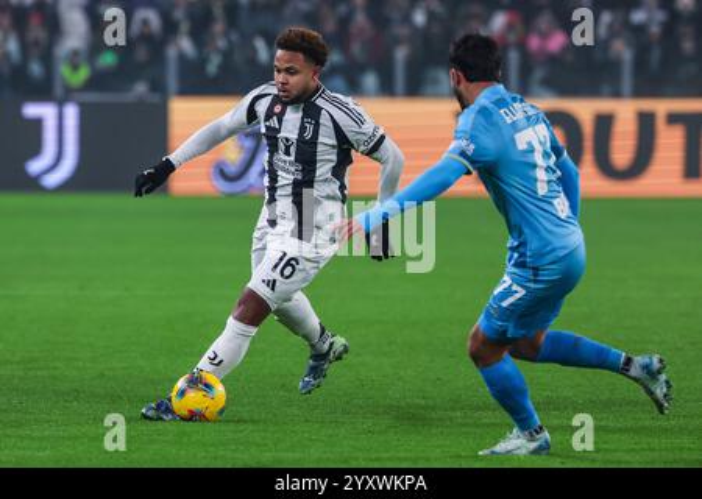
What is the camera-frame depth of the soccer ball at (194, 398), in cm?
1698.4
